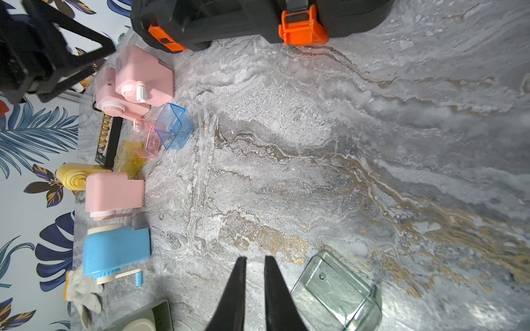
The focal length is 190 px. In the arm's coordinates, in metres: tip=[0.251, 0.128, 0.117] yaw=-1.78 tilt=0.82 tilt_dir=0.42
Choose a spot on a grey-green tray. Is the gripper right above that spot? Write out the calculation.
Grey-green tray: at (335, 289)
Where the gripper would land: (316, 233)
Gap right in the image: about 0.015 m
Gap up in the image: about -0.046 m
Image right, in the arm's axes = (cos(yaw), sin(yaw)) = (cos(-1.78), sin(-1.78)) = (-0.208, -0.978)
Image up, in the arm's axes = (-sin(yaw), cos(yaw)) = (0.978, -0.208)
Move = gap right * image right + gap up * image up = 0.015 * (-0.208, -0.978) + (-0.046) * (0.978, -0.208) = (-0.048, -0.005) m
New position = tip + move = (0.251, 0.128) + (-0.048, -0.005) = (0.203, 0.123) m
Length of the move = sqrt((-0.048)^2 + (-0.005)^2) = 0.048 m
Lined up (within 0.02 m)? 0.048 >= 0.02, so no
